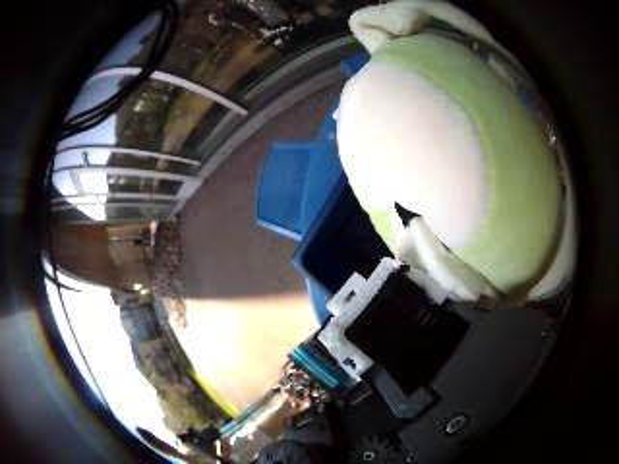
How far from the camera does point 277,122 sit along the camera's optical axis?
123.6 cm

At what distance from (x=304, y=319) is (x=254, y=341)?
3.659ft

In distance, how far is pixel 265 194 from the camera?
777 mm

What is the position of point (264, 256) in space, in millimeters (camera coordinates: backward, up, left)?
(-1413, -276, 445)

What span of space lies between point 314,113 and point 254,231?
4.065 feet

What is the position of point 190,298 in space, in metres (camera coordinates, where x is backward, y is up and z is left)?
(-3.010, -1.887, 3.168)

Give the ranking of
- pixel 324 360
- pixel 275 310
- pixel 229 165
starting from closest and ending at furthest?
pixel 324 360, pixel 275 310, pixel 229 165

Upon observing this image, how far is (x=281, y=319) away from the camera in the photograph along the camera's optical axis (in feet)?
4.497

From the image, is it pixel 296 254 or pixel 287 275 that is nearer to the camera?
pixel 296 254

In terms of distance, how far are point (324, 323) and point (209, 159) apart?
84.39 inches

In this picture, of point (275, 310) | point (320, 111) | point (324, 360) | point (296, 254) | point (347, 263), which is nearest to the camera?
point (296, 254)

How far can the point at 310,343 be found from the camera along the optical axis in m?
0.357

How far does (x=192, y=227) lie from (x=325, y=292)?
126.39 inches

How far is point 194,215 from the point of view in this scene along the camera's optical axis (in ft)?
7.673

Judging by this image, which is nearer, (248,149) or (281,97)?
(281,97)

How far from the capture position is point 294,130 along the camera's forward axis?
1.141 m

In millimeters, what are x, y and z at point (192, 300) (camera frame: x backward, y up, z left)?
(-2927, -1879, 3020)

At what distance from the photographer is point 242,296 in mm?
1667

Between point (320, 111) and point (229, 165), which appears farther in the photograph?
point (229, 165)

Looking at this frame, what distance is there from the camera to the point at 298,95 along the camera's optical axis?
102.6 cm

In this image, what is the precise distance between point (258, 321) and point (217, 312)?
1214 millimetres

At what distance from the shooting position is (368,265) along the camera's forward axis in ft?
0.772

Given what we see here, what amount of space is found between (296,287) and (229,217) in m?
1.179
